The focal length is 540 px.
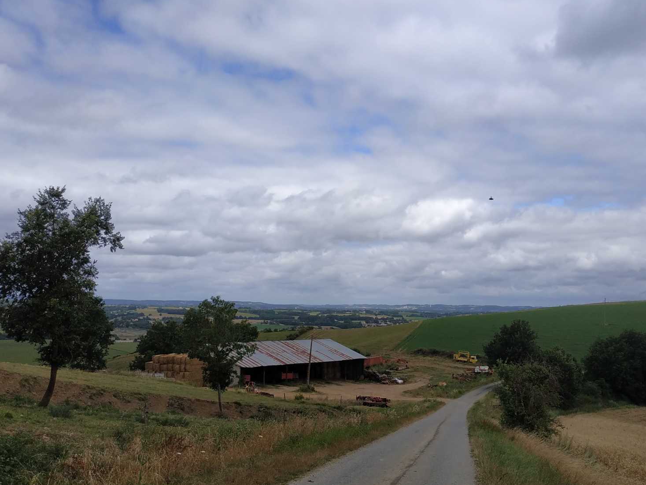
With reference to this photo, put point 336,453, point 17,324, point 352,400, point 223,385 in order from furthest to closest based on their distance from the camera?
point 352,400 > point 223,385 > point 17,324 > point 336,453

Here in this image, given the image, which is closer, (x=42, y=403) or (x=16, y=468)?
(x=16, y=468)

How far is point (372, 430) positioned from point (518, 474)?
10506 mm

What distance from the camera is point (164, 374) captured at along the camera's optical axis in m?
60.3

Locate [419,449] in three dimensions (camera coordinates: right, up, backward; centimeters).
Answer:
(350, -751, -1890)

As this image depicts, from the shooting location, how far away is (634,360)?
6587 centimetres

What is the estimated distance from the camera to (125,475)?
8945 mm

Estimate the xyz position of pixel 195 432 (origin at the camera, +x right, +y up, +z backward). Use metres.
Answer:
(-4.12, -6.24, -17.70)

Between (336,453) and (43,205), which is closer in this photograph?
(336,453)

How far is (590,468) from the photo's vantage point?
16.7m

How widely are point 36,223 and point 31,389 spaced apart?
1086 centimetres

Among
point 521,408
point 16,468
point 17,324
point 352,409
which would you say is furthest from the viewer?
point 352,409

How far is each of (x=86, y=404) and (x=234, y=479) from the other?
71.1 ft

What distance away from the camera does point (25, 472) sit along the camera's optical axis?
8641 mm

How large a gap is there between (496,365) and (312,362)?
40200 millimetres

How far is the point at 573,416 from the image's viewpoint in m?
53.7

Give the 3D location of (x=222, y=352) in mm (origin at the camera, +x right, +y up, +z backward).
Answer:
(-6189, -6899, -33946)

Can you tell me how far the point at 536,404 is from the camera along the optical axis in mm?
28428

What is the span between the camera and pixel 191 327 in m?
34.9

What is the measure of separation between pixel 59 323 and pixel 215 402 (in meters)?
14.6

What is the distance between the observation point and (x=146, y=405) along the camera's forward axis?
70.1ft

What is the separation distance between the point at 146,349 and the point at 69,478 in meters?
73.3

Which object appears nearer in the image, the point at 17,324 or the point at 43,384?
the point at 17,324
